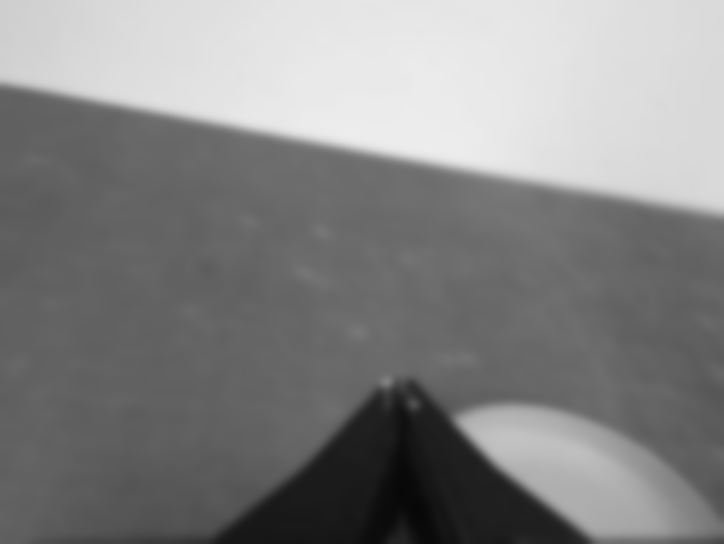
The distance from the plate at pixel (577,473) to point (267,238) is 12.4 inches.
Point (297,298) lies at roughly 22.0 inches from the camera.
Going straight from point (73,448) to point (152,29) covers 18.7 inches.
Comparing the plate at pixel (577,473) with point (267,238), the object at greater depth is point (267,238).
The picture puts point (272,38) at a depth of 29.4 inches.
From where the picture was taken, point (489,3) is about 29.4 inches away.
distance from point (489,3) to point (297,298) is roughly 15.8 inches
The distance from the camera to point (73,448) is 15.7 inches.
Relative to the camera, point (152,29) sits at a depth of 28.7 inches.
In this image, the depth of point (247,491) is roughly 15.8 inches.
